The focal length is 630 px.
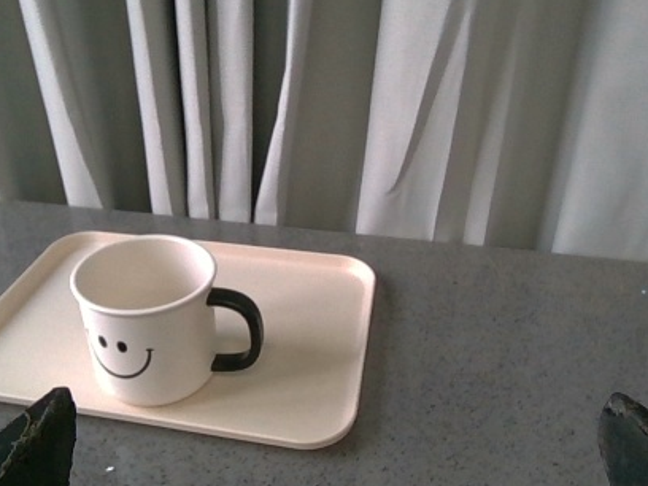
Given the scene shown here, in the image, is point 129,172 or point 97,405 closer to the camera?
point 97,405

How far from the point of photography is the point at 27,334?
19.32 inches

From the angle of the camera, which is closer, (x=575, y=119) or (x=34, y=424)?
(x=34, y=424)

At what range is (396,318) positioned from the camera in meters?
0.53

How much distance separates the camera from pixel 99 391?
0.44 m

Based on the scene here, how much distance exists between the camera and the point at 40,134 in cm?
67.2

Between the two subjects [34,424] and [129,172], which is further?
[129,172]

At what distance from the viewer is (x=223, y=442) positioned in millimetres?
404

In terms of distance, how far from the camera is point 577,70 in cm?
55.1

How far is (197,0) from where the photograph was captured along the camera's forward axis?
1.774ft

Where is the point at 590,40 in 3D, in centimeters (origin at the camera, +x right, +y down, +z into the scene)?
(21.5, -16.4, 53.0)

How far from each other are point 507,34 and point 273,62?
0.649ft

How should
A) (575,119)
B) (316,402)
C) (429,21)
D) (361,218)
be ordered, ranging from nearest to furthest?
(316,402) → (429,21) → (575,119) → (361,218)

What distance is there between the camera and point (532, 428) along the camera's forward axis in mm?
426

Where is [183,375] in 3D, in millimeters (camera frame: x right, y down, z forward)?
(-94, 88, 413)

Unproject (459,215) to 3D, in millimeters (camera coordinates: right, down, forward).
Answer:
(130, -26, 619)

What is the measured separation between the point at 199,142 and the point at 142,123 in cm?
6.7

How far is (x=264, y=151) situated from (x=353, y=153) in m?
0.09

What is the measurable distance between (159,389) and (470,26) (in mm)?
355

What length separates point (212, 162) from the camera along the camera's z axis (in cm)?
63.3

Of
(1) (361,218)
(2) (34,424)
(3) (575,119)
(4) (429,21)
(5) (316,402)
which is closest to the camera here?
(2) (34,424)

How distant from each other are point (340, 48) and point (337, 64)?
14 mm
